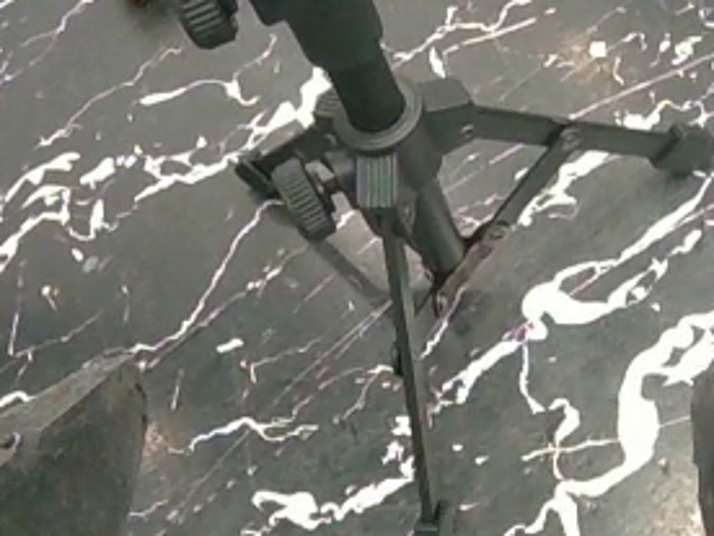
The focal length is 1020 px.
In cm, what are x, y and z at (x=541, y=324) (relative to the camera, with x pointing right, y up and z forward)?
(5.8, -1.8, 31.7)

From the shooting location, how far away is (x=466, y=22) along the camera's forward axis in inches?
15.00

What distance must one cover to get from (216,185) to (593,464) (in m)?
0.173

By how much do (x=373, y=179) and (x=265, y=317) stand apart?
0.116 meters

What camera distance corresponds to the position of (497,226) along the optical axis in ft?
1.017

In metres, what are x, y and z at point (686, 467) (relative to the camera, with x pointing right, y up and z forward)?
(0.094, -0.057, 0.284)

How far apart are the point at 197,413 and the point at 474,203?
0.379 feet

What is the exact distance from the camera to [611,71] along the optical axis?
35.2 centimetres

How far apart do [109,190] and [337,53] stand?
19.8 centimetres

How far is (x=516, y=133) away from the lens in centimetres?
28.1

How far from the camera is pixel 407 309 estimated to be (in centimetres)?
26.6

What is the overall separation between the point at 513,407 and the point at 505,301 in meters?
0.036

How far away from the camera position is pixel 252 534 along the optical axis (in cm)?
31.4

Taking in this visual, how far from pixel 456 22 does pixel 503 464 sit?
17.2 centimetres

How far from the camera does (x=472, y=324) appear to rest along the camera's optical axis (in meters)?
0.324

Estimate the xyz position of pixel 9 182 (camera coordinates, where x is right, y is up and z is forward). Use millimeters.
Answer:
(-137, 34, 411)

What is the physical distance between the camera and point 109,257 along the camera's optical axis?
37.9 centimetres

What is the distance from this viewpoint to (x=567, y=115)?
34.9cm
